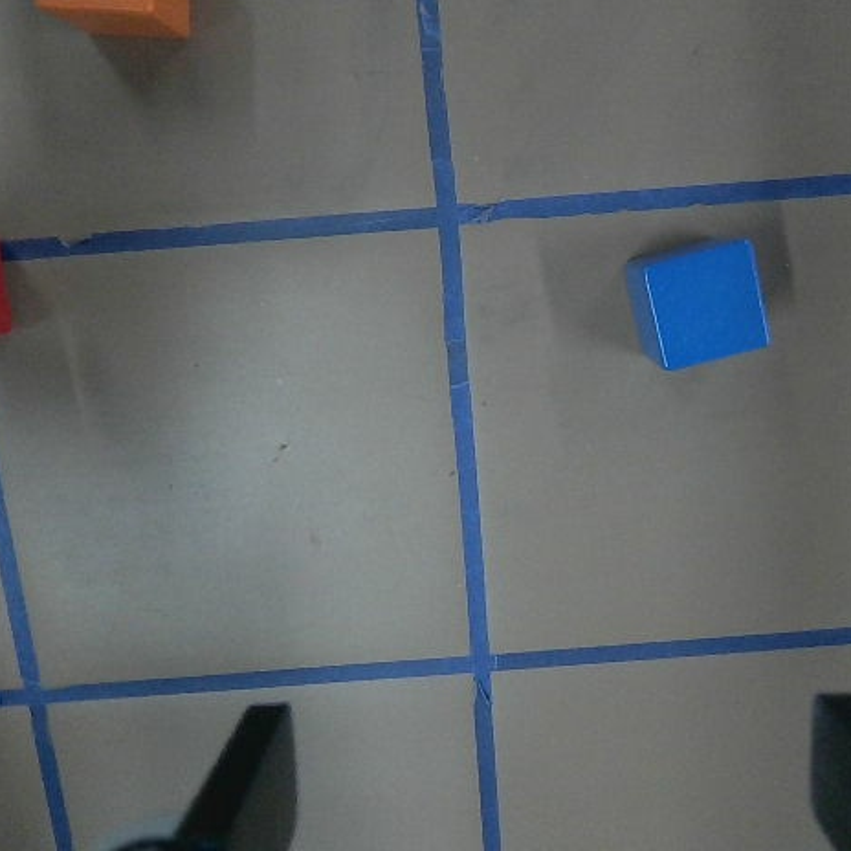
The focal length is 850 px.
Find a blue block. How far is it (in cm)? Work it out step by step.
Position in the image: (696, 305)
Edge pixels: (685, 247), (713, 360)
Size in the image = √((713 - 685)² + (360 - 247)²) = 116 px
Real size ≈ 5.2 cm
Distance = focal length × real size / size in the image = 850 × 5.2 / 116 = 38.1 cm
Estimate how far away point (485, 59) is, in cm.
40.2
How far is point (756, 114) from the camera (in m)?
0.409
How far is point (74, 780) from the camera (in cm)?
47.9
